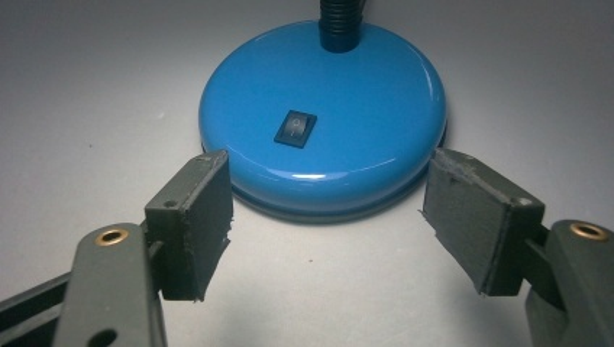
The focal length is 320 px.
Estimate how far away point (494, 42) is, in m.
0.223
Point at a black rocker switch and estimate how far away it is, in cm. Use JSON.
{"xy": [296, 129], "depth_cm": 15.6}
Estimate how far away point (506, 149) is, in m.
0.174
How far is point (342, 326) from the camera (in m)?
0.132
